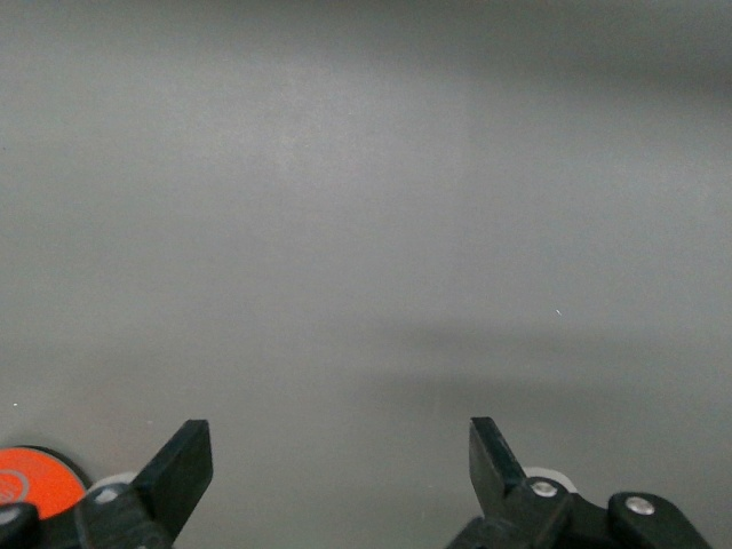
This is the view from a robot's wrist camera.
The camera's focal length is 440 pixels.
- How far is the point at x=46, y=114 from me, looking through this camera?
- In this image, the depth of the point at x=46, y=114 is roughly 53.8 centimetres.
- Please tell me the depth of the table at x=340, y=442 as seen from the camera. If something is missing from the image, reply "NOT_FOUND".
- In camera coordinates, the table at x=340, y=442 has a depth of 58.6 centimetres.
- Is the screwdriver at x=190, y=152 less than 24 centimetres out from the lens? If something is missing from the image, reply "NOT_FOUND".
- NOT_FOUND
